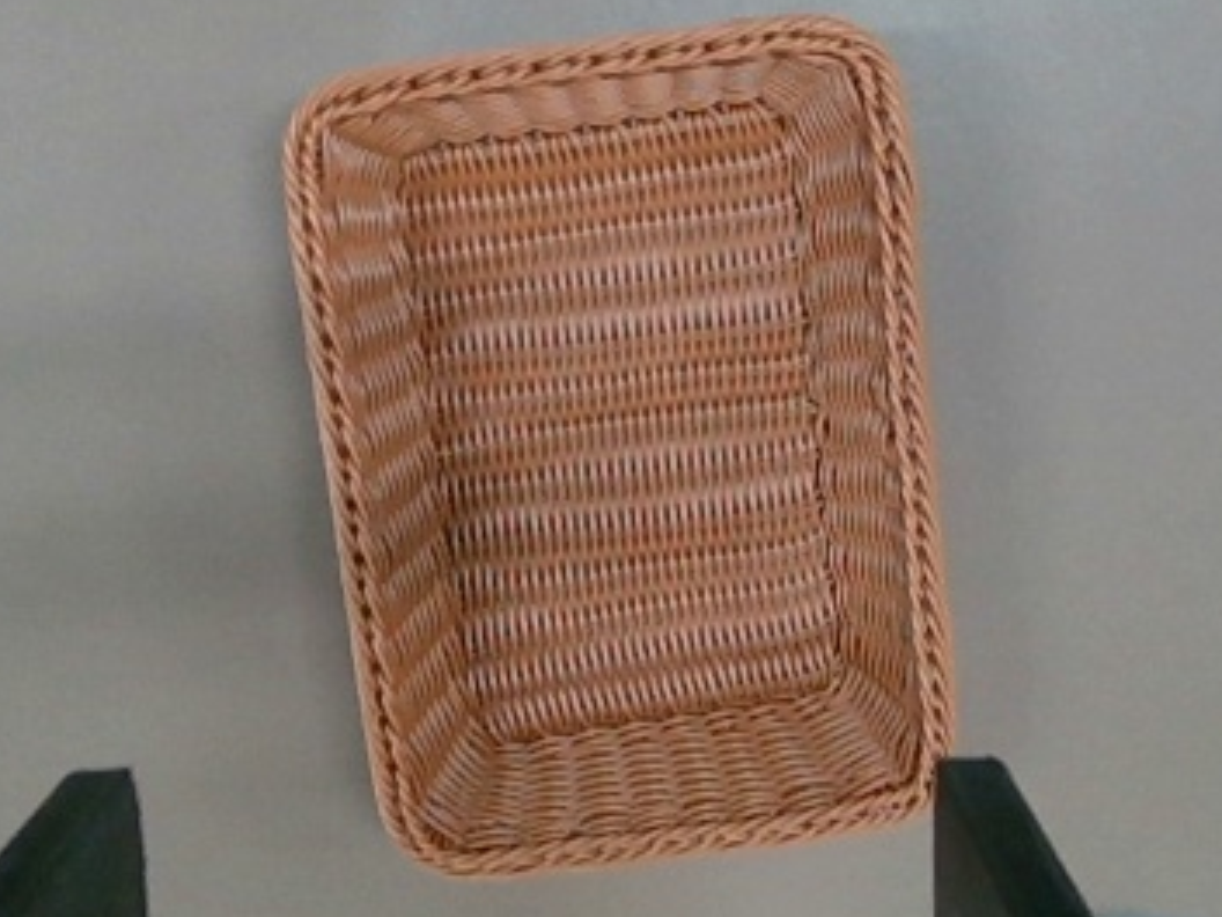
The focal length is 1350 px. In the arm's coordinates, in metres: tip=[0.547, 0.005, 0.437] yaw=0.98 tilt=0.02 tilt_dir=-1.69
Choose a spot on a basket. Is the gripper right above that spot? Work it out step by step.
Basket: at (609, 293)
Where the gripper would land: (612, 312)
Error right in the picture ≈ -0.001 m
Error up in the picture ≈ 0.009 m
Picture right, in the arm's axes = (cos(yaw), sin(yaw)) = (cos(0.98), sin(0.98)) = (0.557, 0.830)
Picture up, in the arm's axes = (-sin(yaw), cos(yaw)) = (-0.830, 0.557)
Move = error right × picture right + error up × picture up = -0.001 × (0.557, 0.830) + 0.009 × (-0.830, 0.557) = (-0.008, 0.004) m
Goal = tip + move = (0.547, 0.005) + (-0.008, 0.004) = (0.539, 0.009) m
Length of the move = √((-0.008)² + 0.004²) = 0.009 m
Lined up (within 0.02 m)? 0.009 < 0.02, so yes
